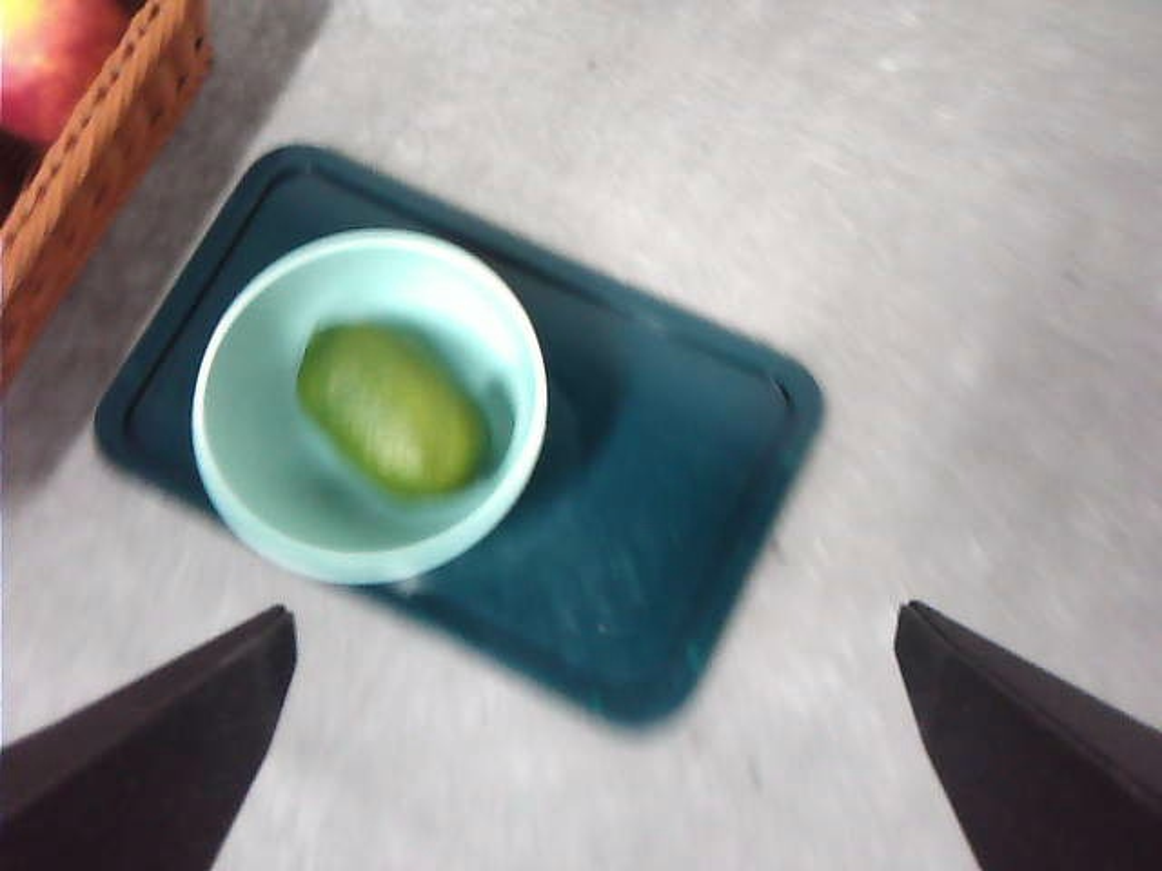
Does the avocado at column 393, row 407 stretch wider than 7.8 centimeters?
No.
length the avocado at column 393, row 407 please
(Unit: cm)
7.9
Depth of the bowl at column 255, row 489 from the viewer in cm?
28.4
